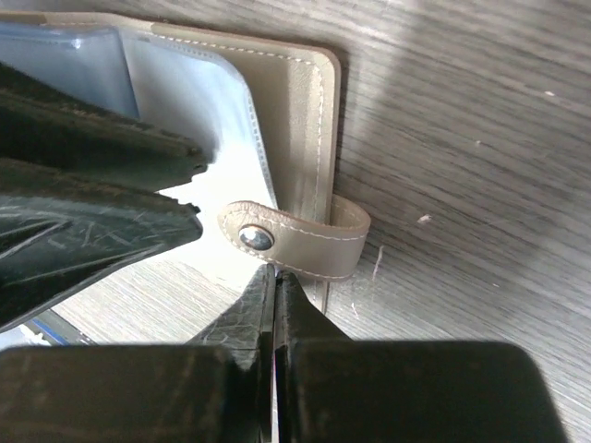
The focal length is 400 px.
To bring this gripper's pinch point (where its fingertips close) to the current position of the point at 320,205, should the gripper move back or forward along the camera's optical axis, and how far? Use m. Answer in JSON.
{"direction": "back", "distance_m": 0.031}

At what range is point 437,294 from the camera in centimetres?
12.2

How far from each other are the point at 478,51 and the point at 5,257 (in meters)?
0.124

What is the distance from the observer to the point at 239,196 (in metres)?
0.135

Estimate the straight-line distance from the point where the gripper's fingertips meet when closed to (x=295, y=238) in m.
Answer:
0.041

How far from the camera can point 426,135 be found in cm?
9.6

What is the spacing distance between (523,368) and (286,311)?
0.068m

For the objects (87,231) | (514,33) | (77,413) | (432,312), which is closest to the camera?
(77,413)

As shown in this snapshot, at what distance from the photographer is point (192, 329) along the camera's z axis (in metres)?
0.229

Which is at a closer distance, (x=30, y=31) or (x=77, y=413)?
(x=77, y=413)

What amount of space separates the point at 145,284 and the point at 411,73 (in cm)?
19.0

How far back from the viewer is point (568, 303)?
0.333ft

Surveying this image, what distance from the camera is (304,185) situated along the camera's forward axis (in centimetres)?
11.9

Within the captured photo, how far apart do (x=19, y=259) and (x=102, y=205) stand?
37 mm

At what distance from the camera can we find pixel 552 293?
4.03 inches

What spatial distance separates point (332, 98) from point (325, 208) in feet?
0.107

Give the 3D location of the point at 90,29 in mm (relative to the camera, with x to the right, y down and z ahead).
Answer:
(-63, -59, 121)

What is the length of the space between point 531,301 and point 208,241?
117 millimetres

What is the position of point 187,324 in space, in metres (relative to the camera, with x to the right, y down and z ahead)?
(-0.062, 0.059, 0.228)

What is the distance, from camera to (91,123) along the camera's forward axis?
0.113m

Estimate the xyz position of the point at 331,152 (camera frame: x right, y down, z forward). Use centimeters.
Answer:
(0.9, -1.8, 10.8)

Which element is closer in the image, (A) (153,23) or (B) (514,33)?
(B) (514,33)

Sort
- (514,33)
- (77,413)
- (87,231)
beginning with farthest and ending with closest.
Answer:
(87,231) → (514,33) → (77,413)

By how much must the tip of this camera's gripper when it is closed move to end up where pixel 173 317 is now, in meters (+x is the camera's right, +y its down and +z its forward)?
(-0.065, 0.036, 0.083)

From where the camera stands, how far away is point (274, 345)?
0.263ft

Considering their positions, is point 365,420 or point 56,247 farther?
point 56,247

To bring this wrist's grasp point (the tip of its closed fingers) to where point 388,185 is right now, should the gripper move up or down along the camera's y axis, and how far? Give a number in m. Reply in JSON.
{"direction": "up", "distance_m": 0.029}
